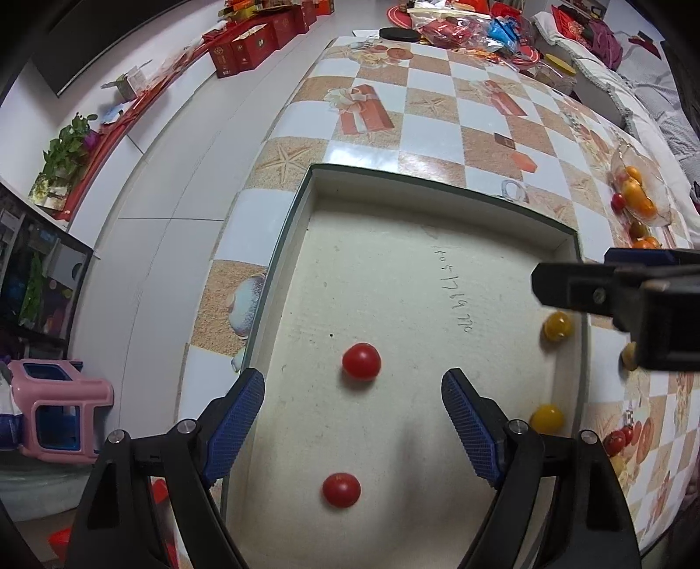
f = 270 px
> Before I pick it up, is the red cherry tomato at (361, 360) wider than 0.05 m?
No.
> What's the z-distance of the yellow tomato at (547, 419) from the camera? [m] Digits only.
0.131
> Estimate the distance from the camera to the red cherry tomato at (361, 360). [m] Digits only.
0.144
